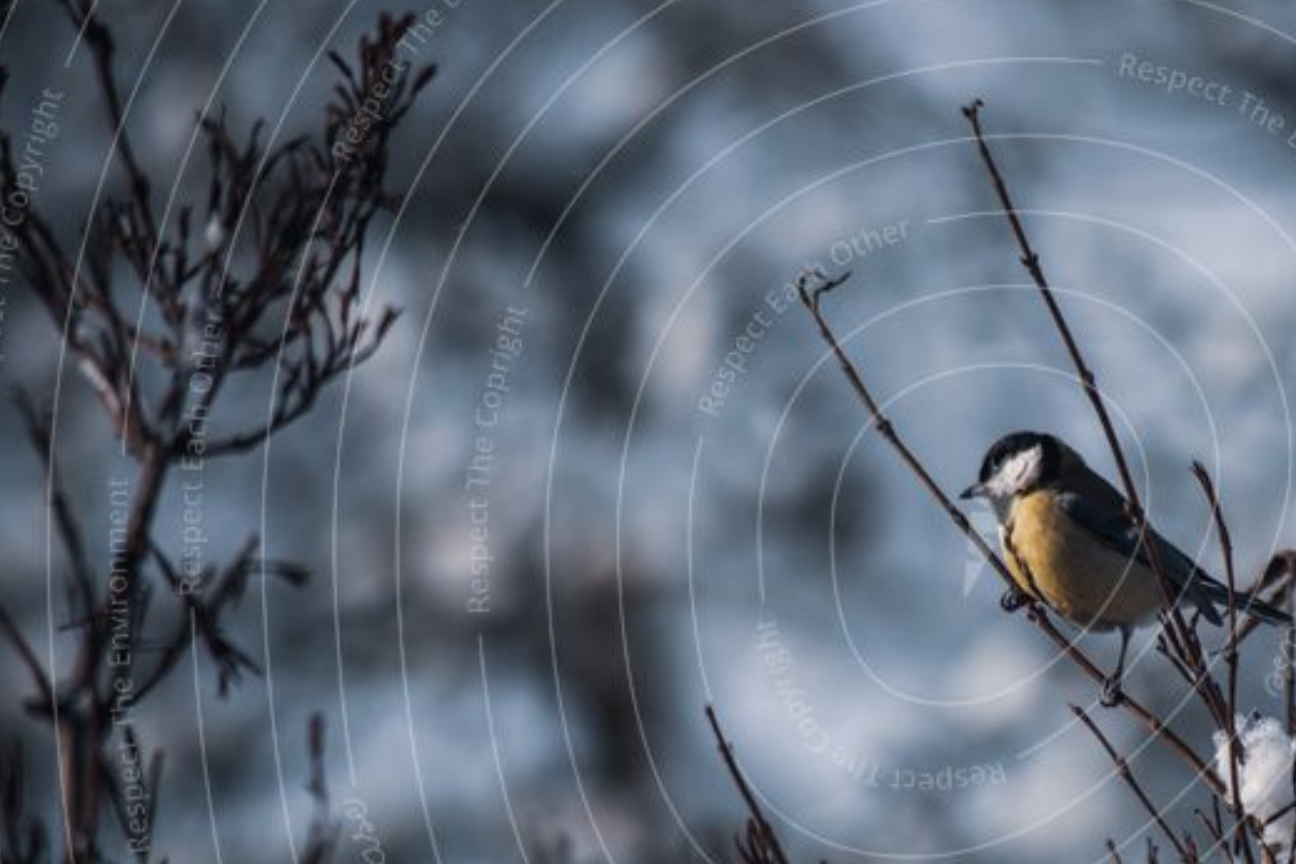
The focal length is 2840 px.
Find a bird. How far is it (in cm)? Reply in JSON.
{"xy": [1089, 548], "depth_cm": 113.3}
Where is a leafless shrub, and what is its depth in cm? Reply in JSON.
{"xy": [1247, 860], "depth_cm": 96.8}
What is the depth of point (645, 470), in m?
1.167
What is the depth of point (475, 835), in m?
1.125
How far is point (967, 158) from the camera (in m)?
1.162
